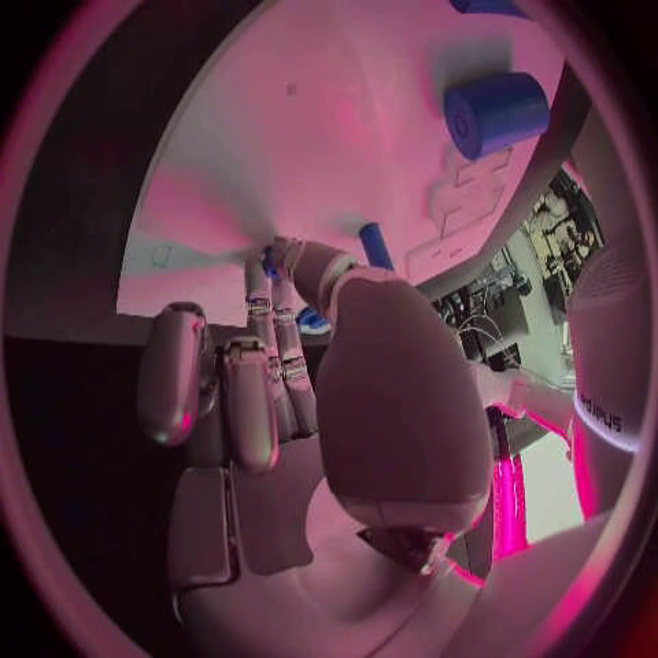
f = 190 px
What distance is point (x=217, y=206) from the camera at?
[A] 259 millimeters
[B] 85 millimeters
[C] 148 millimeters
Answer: B
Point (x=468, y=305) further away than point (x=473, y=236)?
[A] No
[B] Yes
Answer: B
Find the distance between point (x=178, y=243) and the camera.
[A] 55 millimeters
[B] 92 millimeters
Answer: B
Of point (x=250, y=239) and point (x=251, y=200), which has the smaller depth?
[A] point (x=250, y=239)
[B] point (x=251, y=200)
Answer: B
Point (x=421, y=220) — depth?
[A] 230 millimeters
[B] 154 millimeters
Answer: B
